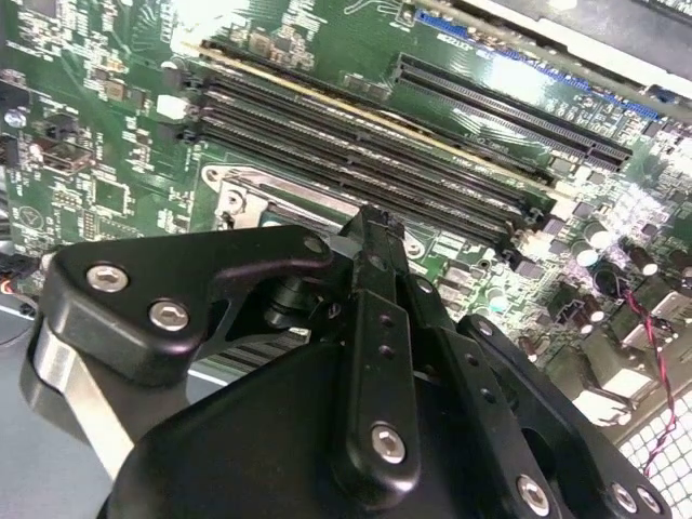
<question>Order the point at x=93, y=331 and the point at x=531, y=317 by distance to the camera: which is closest?</question>
<answer>It's the point at x=93, y=331.</answer>
<question>Order the point at x=639, y=331 and the point at x=60, y=386 by distance to the camera: which is closest?</question>
<answer>It's the point at x=60, y=386.</answer>
<question>Order the point at x=133, y=211 and the point at x=636, y=490 by distance to the camera: which is closest?</question>
<answer>It's the point at x=636, y=490.</answer>
<question>Let me know the depth of the point at x=440, y=82. Give it in mm.</question>
<answer>Approximately 145 millimeters.</answer>
<question>How far from the point at x=133, y=211 is the point at x=636, y=490? Give it in mm.</question>
<answer>That's roughly 206 millimeters.</answer>
<question>distance the point at x=440, y=82 and the point at x=93, y=331
Give it in mm.</question>
<answer>About 129 millimeters.</answer>
